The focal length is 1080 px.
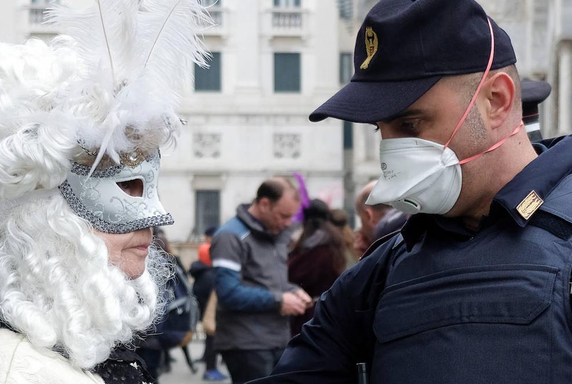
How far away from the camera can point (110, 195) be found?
2.69 meters

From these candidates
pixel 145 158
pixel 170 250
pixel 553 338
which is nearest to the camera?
pixel 553 338

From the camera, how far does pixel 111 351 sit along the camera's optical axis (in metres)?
2.75

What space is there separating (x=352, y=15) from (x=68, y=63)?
30.6 m

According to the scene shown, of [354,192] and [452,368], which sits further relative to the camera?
[354,192]

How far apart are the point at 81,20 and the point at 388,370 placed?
115cm

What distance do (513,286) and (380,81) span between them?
1.92 feet

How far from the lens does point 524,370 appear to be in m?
2.33

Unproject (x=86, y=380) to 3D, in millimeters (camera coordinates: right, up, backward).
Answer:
(-472, -446, -2579)

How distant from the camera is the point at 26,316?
2528mm

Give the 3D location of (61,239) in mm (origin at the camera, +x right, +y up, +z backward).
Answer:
(-544, -115, -2642)

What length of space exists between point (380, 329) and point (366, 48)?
689 mm

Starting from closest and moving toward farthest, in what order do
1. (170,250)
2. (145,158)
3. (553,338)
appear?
1. (553,338)
2. (145,158)
3. (170,250)

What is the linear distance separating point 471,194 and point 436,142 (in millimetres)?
152

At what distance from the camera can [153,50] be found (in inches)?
108

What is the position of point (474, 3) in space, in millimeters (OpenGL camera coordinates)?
(454, 453, -2589)

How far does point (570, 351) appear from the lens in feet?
7.50

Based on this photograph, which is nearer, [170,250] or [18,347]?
[18,347]

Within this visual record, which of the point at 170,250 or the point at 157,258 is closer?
the point at 157,258

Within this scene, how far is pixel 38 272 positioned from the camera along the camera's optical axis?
2.60 m

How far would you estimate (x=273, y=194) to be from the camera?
24.2 ft

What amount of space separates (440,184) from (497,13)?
73.1ft

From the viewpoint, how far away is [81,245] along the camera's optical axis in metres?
2.64
